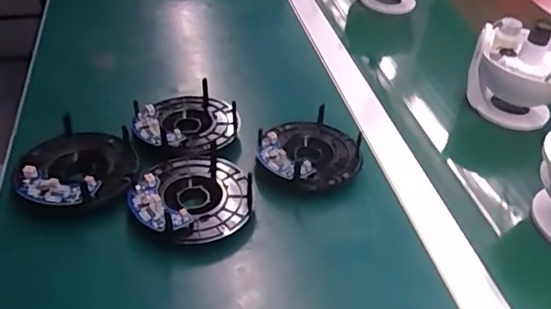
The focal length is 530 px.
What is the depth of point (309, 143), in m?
0.506
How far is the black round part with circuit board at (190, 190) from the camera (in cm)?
45.6
